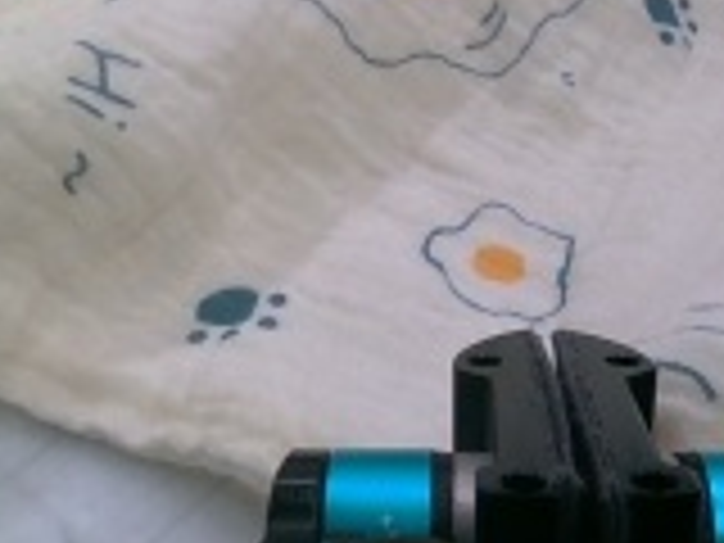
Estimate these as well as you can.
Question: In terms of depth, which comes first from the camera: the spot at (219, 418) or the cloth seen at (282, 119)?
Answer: spot at (219, 418)

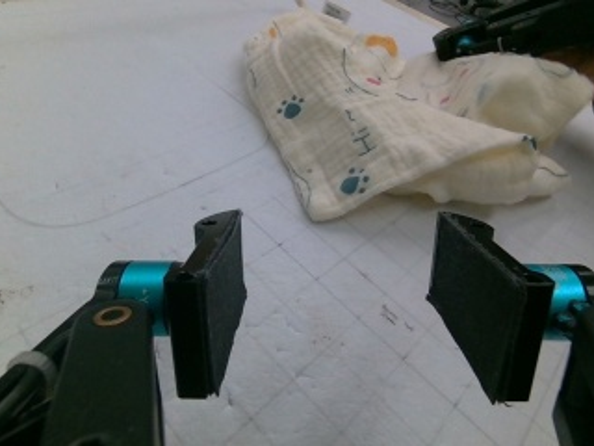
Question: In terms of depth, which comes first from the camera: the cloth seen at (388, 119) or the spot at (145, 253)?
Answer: spot at (145, 253)

